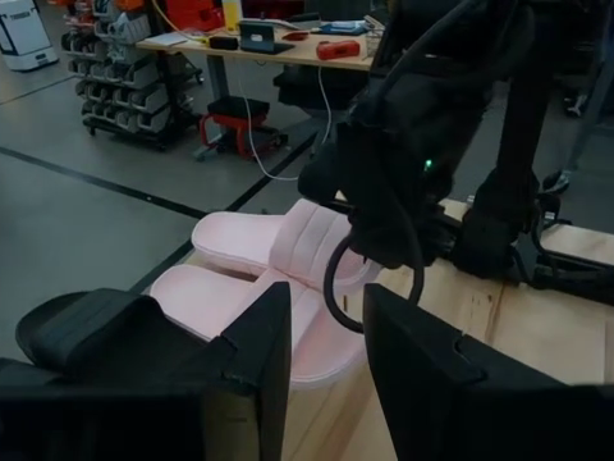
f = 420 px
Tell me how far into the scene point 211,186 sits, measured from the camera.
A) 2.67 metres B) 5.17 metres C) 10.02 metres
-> A
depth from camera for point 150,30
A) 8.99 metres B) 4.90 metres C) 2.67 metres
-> C
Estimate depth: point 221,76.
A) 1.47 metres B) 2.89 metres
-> B
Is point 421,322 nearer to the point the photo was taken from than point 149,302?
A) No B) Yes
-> B
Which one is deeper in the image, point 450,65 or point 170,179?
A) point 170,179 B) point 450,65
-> A
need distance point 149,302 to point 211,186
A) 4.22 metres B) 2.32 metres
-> B
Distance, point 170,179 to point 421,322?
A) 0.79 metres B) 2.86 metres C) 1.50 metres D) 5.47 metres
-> B
